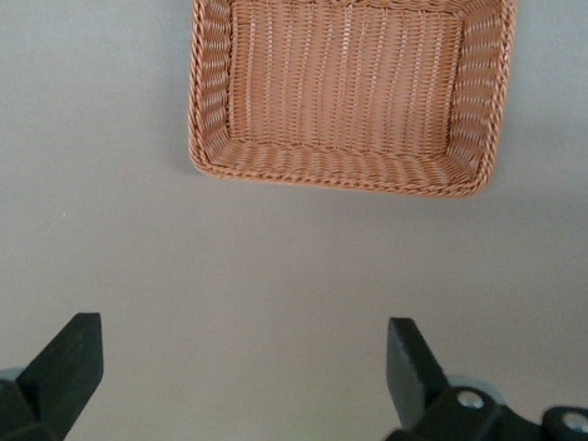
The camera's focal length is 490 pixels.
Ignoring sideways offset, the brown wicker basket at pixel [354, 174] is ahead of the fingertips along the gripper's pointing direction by 16.0 inches.
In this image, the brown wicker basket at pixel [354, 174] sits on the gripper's right.
